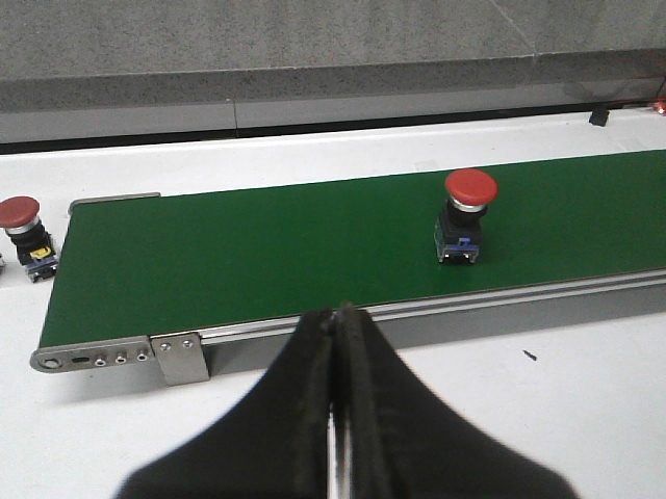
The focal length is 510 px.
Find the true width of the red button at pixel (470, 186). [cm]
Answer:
3.8 cm.
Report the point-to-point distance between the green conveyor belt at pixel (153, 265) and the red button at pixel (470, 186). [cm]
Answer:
26.0 cm.
